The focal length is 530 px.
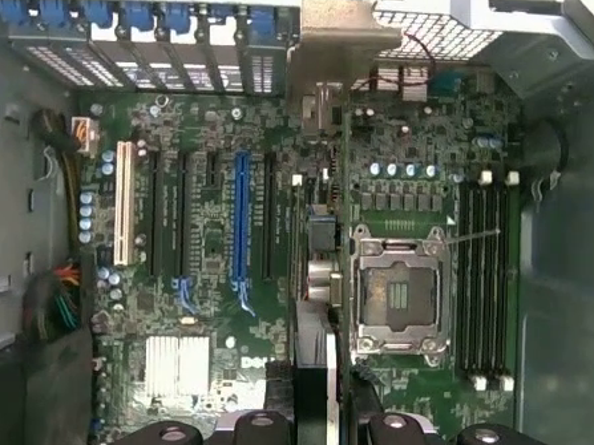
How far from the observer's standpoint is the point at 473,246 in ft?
1.266

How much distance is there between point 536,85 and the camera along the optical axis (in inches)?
12.43

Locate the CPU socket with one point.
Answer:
[400, 299]

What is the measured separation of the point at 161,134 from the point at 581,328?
0.301 metres

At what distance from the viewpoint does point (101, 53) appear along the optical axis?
0.291 meters

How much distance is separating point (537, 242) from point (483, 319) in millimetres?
69

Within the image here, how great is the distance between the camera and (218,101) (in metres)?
0.378

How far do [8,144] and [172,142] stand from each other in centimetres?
11.5

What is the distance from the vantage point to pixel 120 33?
0.266 m

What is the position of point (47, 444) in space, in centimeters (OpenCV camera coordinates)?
(-13.7, 12.2, 28.5)

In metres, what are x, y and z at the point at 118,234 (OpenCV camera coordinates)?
(-0.123, 0.008, 0.359)

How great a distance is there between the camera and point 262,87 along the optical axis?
1.165 ft

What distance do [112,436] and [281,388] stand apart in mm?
293

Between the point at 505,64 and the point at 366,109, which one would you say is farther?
the point at 366,109

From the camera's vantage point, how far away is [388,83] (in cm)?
35.6

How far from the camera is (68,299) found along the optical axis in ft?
1.108

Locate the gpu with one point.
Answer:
[319, 276]

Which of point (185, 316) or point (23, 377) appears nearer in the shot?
point (23, 377)

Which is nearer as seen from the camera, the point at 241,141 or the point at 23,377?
the point at 23,377
